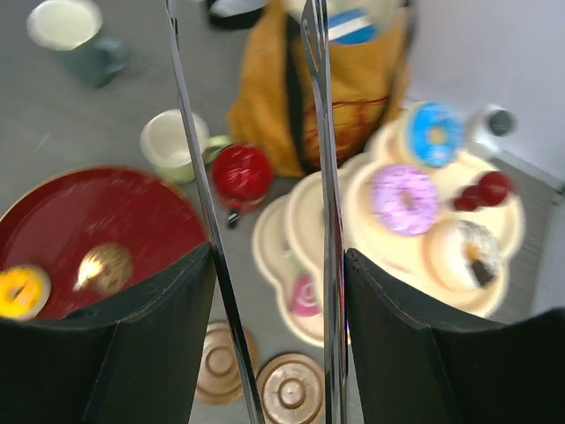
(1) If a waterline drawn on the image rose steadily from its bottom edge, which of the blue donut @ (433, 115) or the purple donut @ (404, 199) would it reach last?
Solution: the blue donut
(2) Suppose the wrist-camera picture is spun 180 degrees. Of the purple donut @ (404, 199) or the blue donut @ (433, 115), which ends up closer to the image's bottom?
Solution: the blue donut
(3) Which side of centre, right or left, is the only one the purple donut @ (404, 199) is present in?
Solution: right
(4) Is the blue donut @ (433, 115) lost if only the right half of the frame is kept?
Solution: no
